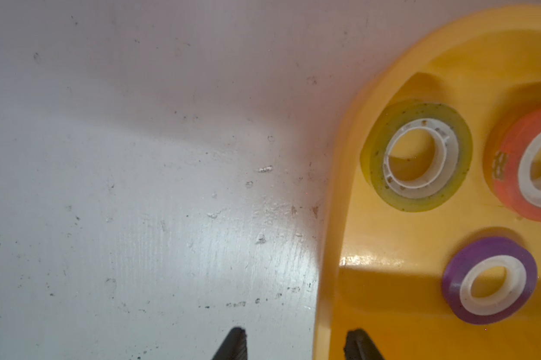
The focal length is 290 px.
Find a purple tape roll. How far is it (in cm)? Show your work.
Pixel: (494, 251)
Endpoints: (450, 306), (529, 253)
Size in pixels = sqrt((529 - 450)**2 + (306 - 253)**2) = 95 px
Real size ~ 5.3 cm
Depth = focal length * real size / size in pixels = 290 * 5.3 / 95 = 16.2 cm
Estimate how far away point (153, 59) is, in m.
0.134
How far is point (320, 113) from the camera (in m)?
0.145
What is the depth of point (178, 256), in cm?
16.4
